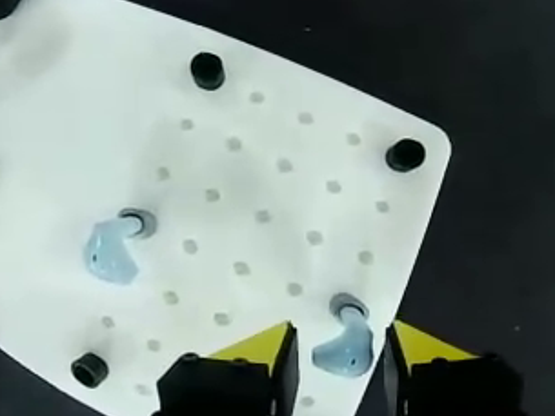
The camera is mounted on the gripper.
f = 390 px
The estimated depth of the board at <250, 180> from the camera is 13.8 cm.
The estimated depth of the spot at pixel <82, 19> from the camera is 14.0 cm.
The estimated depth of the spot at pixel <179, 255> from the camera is 13.5 cm.
